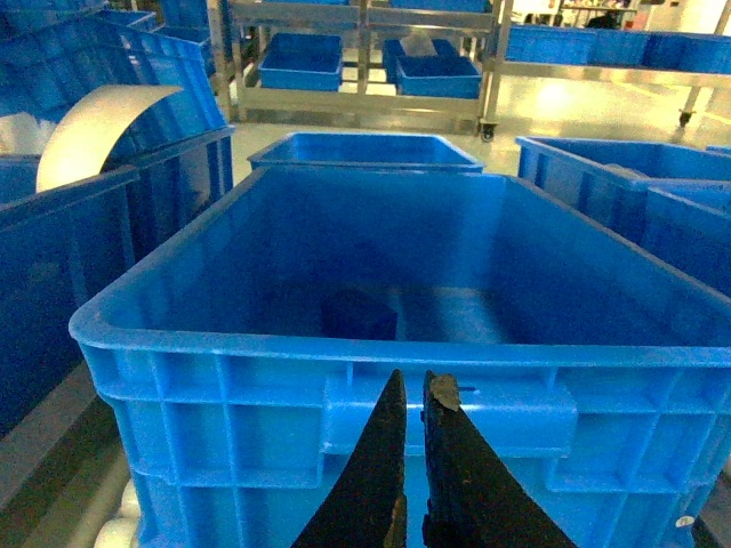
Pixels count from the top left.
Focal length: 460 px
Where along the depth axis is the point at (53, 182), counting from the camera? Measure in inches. 19.6
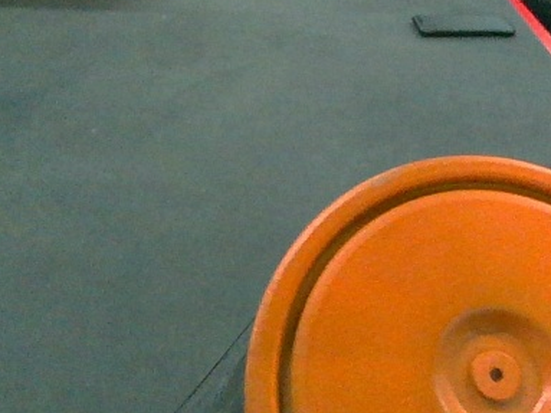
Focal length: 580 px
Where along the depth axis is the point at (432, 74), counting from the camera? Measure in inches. 32.4
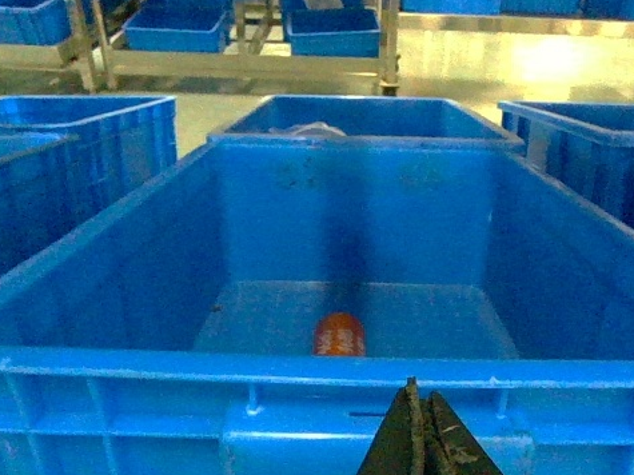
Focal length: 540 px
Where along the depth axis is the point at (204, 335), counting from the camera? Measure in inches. 20.3
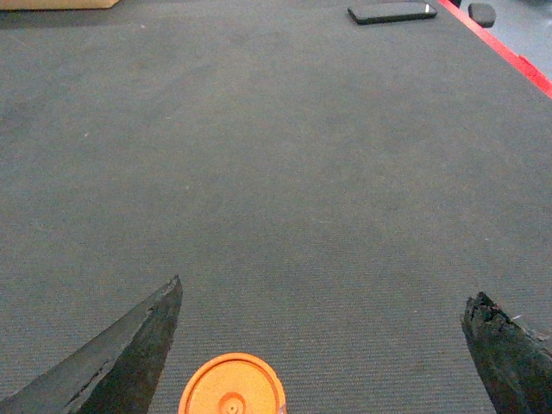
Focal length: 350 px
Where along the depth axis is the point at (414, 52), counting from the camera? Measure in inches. 23.9
